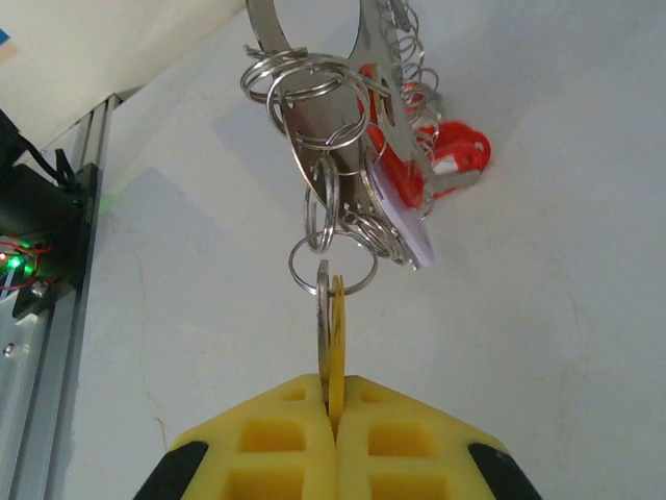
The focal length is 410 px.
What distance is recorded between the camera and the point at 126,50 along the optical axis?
593 mm

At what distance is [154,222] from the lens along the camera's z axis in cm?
32.9

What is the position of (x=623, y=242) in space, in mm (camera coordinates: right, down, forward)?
(108, -3, 149)

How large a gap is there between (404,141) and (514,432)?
100 mm

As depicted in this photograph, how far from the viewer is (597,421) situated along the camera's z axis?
123mm

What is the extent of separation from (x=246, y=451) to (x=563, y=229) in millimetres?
149

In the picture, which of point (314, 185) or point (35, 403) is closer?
point (314, 185)

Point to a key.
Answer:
[323,313]

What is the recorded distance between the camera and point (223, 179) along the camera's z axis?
12.43 inches

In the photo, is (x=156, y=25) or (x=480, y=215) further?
(x=156, y=25)

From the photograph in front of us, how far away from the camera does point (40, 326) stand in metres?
0.326

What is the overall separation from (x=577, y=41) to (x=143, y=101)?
0.494m

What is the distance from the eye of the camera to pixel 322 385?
8.3 cm

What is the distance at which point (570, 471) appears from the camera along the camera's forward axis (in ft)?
0.393

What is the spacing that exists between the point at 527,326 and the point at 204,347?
161 millimetres

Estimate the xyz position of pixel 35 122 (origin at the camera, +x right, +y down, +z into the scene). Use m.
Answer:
(-0.450, -0.194, 0.617)

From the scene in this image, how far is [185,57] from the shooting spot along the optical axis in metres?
0.550

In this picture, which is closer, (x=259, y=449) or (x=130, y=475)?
(x=259, y=449)
